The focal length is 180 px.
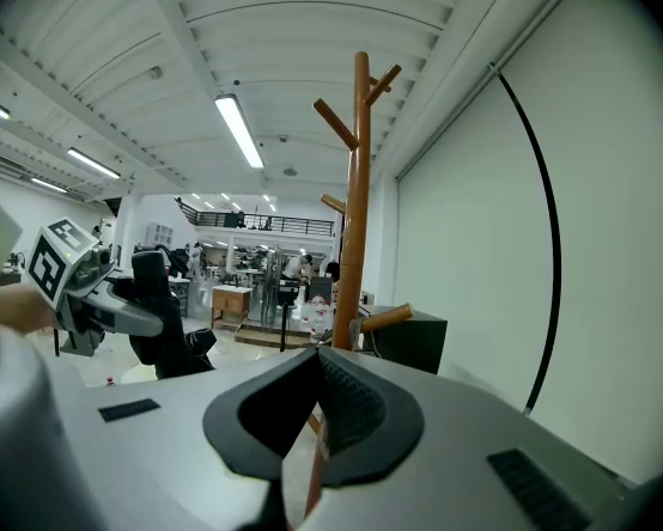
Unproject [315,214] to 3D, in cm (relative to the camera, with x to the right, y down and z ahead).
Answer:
(-39.5, -126.5, 436.7)

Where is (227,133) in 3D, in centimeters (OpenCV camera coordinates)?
(-138.8, -180.2, 189.8)

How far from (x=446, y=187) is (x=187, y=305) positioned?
14.763 ft

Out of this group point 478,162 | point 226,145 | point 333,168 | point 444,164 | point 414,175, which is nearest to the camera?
point 478,162

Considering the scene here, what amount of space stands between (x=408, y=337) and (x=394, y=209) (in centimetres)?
196.1

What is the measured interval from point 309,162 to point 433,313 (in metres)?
2.69

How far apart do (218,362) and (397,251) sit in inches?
103.66

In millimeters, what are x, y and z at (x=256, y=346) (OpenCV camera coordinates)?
(-1117, 1229, 2474)

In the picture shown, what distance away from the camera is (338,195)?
3403mm

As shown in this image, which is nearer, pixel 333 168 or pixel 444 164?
pixel 444 164

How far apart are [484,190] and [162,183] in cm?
527.4

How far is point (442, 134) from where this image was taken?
1.30 meters

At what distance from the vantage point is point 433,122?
125.3cm

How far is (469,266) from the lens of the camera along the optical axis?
1068 millimetres

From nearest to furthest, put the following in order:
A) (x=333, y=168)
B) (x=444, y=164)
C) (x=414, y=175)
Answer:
(x=444, y=164) → (x=414, y=175) → (x=333, y=168)

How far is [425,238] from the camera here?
5.406 ft

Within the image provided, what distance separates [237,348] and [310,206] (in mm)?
3517

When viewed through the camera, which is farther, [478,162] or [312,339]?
[312,339]

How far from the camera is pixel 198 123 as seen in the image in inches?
63.80

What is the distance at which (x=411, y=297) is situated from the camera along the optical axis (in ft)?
5.97

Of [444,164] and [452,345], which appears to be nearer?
[452,345]

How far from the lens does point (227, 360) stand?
1.92 meters

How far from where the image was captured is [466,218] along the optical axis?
3.653 ft
